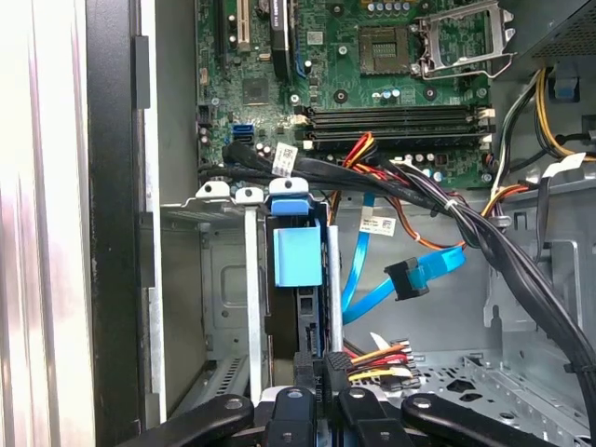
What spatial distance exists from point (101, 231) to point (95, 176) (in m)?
0.02

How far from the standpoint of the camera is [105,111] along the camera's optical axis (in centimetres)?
15.1

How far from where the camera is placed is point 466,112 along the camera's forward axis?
30.0 cm

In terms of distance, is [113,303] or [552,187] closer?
[113,303]

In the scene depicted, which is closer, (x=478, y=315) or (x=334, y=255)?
(x=334, y=255)

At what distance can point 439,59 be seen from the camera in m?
0.30

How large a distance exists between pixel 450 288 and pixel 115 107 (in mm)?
287

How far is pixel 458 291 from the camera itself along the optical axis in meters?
0.32

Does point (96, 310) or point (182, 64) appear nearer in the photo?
point (96, 310)

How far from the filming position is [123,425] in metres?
0.15

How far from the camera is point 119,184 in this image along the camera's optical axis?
15.0cm

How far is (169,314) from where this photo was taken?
0.23 meters

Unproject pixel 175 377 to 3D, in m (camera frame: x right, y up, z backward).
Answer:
(-0.073, -0.091, -0.223)

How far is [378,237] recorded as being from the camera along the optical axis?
32.2cm

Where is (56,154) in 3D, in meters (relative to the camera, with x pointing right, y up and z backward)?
(-0.214, 0.066, -0.328)

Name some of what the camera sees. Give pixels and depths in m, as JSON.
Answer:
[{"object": "disk", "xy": [299, 256], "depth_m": 0.167}, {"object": "motherboard", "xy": [372, 83], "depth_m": 0.309}]

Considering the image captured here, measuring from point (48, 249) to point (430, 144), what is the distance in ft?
1.12

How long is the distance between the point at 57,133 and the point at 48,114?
0.02 m
